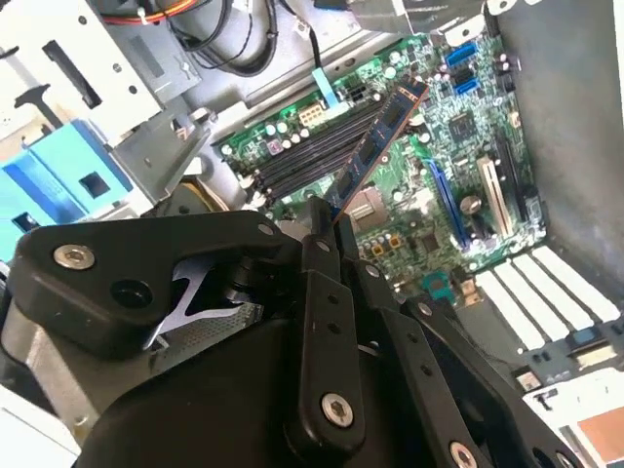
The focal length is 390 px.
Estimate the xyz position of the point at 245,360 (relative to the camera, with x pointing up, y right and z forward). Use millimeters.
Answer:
(-24, -12, 73)

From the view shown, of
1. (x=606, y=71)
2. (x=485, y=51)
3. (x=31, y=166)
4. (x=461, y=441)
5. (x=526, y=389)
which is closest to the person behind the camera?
(x=461, y=441)

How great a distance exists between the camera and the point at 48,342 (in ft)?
0.21

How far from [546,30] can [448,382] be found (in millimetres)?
257

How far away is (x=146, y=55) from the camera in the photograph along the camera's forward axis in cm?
25.6

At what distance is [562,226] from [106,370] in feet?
1.33

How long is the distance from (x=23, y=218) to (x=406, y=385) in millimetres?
204

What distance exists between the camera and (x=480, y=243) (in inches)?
15.52

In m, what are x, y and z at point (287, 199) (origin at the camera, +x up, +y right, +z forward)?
(0.032, -0.022, 0.360)

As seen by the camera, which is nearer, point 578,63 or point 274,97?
point 578,63

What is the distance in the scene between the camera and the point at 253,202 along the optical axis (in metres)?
0.34

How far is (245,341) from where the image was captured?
0.08m

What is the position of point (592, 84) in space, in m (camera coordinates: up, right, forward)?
(0.091, 0.172, 0.233)

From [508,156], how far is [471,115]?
0.05 m

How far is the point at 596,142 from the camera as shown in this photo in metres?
0.26

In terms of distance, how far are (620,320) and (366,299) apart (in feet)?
1.01

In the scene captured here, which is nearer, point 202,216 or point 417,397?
point 417,397

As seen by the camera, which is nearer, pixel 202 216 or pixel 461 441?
pixel 461 441

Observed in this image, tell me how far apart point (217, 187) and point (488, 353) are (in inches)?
11.06

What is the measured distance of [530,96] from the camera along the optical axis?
0.30 m

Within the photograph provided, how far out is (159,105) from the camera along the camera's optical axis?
17.5 cm

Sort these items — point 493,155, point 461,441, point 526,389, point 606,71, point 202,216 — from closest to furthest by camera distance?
point 461,441, point 202,216, point 606,71, point 526,389, point 493,155

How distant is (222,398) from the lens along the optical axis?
6.4 centimetres
